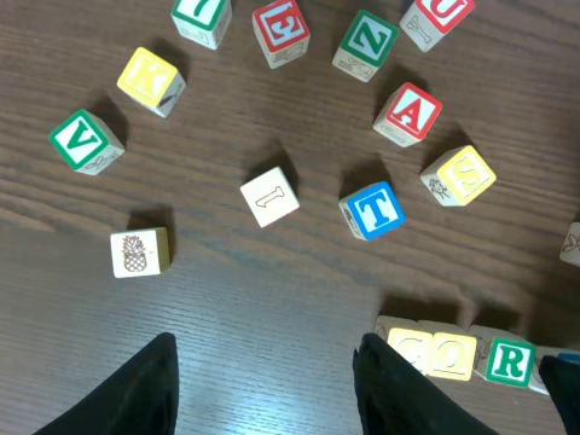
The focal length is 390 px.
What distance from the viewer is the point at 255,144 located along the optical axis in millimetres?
285

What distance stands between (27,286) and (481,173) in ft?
1.079

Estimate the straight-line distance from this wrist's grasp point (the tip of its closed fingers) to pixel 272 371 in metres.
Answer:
0.210

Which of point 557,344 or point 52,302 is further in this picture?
point 557,344

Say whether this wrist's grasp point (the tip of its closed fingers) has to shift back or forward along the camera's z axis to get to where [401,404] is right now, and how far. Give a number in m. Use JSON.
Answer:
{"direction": "back", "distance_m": 0.028}

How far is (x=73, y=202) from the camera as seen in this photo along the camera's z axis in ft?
0.904

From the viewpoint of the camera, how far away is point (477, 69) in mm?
297

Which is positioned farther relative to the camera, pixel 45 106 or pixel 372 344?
pixel 45 106

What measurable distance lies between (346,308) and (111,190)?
19.2cm

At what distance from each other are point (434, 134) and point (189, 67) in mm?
186

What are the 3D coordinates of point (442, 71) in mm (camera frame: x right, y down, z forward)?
(111, -107, 295)

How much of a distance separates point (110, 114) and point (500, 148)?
28.7 centimetres

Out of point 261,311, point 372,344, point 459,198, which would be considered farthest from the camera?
point 261,311

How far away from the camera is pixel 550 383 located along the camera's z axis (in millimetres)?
265

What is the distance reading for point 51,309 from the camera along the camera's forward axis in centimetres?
27.6

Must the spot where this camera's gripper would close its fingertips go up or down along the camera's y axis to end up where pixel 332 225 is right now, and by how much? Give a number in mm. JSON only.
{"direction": "up", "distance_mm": 28}

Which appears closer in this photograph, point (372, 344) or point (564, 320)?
point (372, 344)

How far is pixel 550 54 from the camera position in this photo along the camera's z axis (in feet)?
0.987

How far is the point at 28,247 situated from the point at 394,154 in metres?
0.277

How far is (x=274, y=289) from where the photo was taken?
288 mm

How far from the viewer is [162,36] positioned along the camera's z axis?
0.914 ft

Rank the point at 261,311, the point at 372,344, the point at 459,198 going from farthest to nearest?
the point at 261,311, the point at 459,198, the point at 372,344

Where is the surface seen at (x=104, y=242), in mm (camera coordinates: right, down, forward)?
(-136, 18, 278)

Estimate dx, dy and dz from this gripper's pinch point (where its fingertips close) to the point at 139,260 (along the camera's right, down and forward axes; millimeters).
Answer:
(-91, -6, 156)

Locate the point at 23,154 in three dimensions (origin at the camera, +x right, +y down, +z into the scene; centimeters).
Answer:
(-19.5, -4.6, 27.2)

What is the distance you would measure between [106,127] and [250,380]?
210 millimetres

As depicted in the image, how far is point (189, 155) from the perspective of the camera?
0.282 meters
